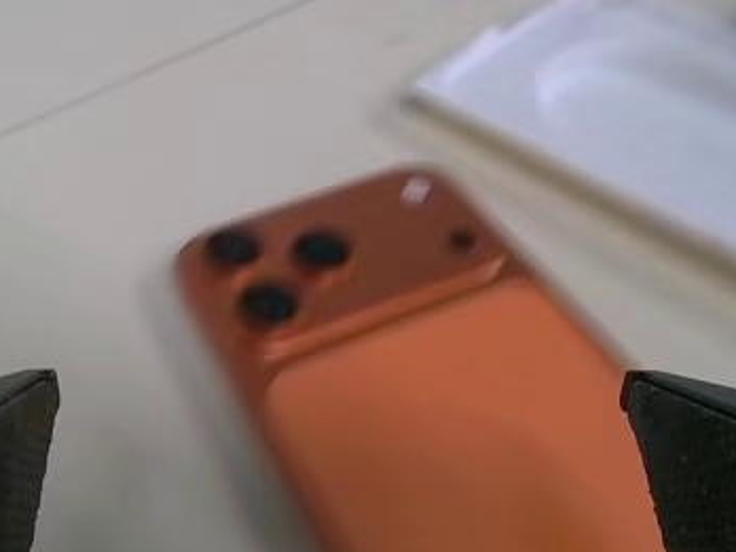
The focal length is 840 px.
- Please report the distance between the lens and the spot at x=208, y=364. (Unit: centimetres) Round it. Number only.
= 18
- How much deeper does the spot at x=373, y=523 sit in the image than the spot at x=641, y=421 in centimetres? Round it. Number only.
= 4
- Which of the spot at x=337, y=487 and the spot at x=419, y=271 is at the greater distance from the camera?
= spot at x=419, y=271
